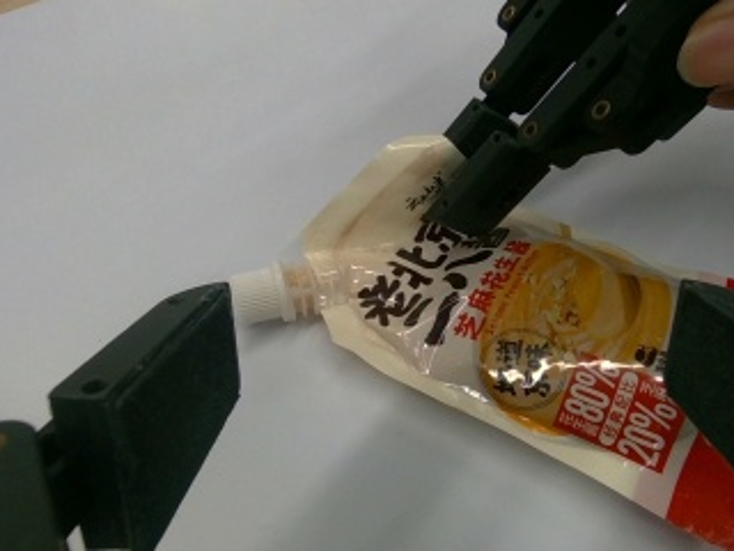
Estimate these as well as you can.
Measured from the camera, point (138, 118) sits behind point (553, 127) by 0.12 m.
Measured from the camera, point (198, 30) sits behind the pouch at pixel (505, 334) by 0.16 m.
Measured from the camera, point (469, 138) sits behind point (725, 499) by 0.04 m.
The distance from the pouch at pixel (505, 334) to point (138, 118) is 0.21 m.
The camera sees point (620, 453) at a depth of 0.13 m.
